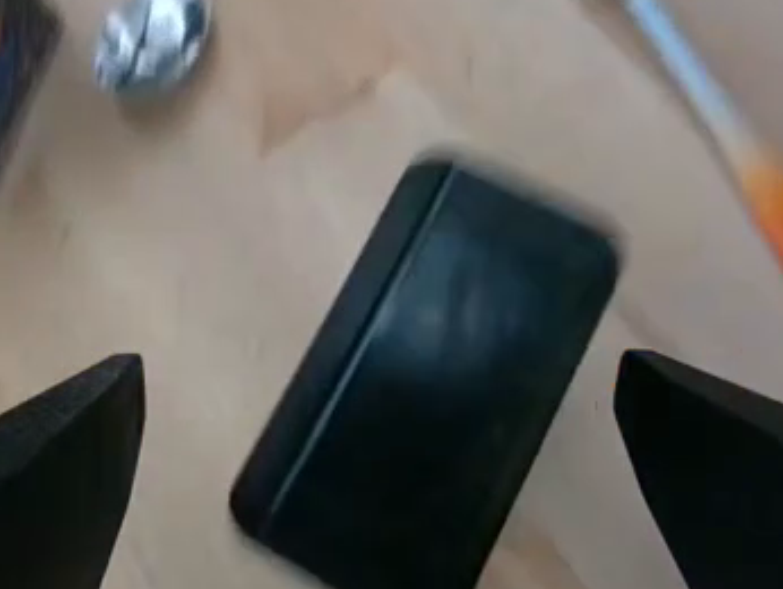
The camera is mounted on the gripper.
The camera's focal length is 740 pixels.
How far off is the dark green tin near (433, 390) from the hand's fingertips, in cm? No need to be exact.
2 cm.

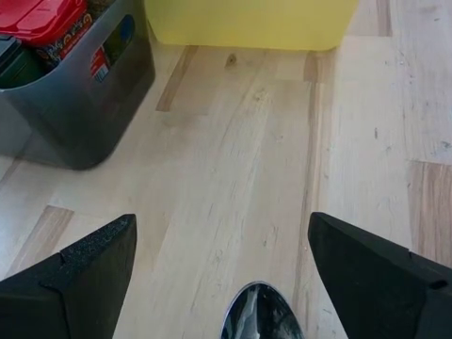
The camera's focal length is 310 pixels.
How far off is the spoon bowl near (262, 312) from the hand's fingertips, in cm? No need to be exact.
5 cm.

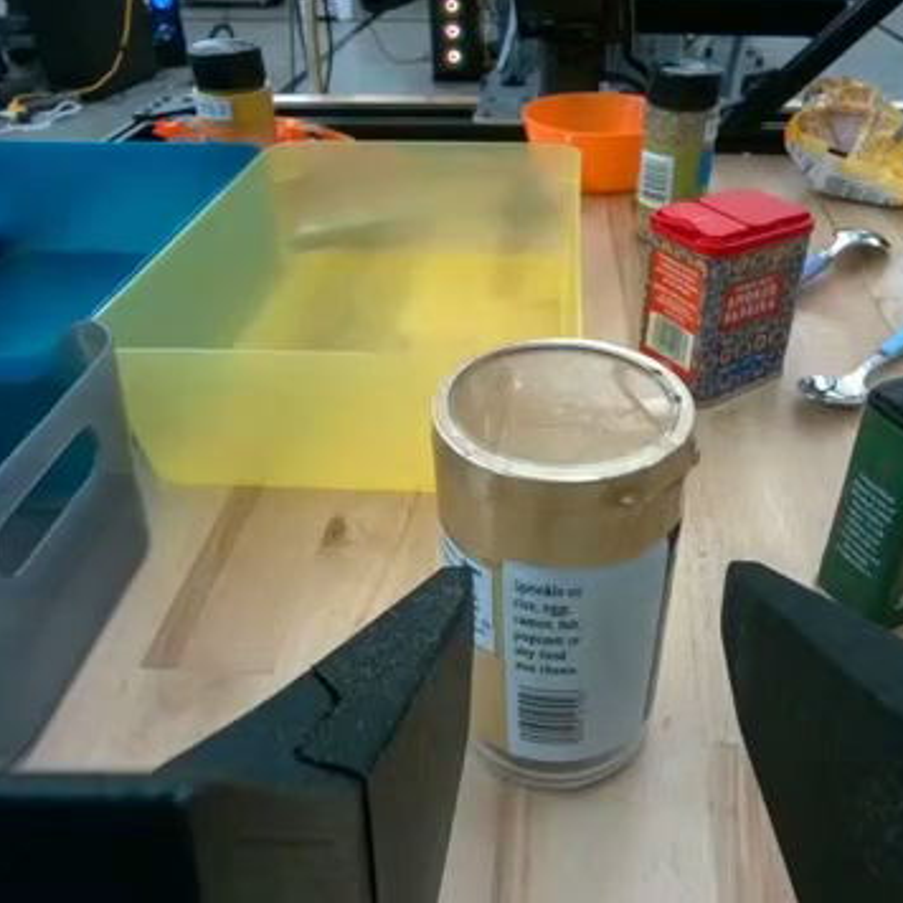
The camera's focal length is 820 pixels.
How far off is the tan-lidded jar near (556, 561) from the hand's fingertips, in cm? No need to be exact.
7 cm.

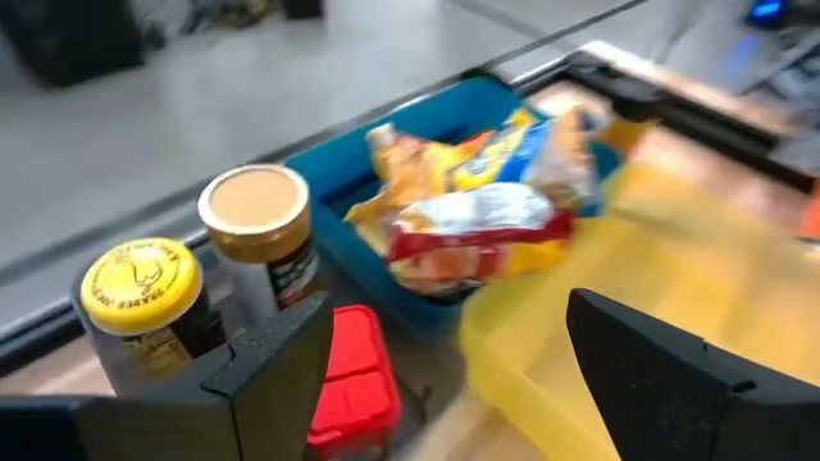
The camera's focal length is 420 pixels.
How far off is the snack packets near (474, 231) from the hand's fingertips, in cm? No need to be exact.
13 cm.

